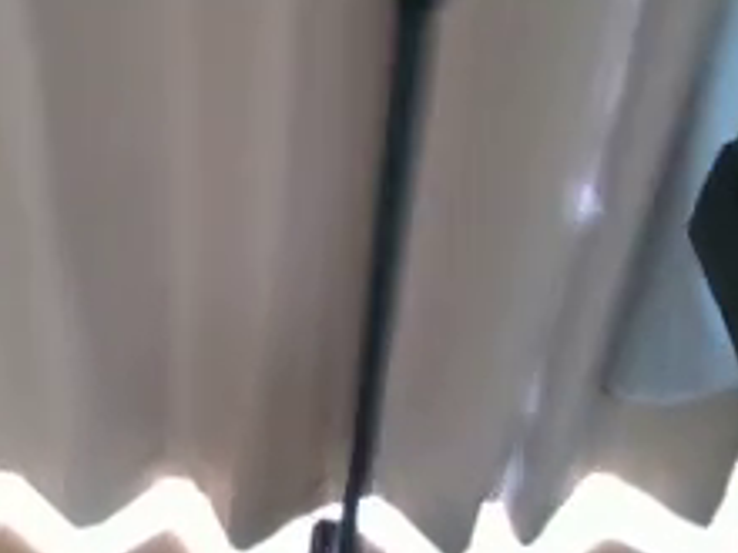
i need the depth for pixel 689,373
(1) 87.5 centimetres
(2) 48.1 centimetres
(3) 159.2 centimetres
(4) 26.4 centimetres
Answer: (1) 87.5 centimetres
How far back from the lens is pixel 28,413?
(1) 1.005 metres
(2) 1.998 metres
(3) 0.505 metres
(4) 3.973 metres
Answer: (1) 1.005 metres
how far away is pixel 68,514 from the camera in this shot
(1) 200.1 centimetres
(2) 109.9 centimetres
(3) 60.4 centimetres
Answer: (2) 109.9 centimetres
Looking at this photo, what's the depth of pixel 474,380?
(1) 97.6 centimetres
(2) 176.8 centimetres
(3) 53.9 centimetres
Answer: (1) 97.6 centimetres
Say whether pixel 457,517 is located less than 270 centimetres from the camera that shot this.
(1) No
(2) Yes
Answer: (2) Yes
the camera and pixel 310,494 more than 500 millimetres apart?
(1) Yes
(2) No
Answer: (1) Yes
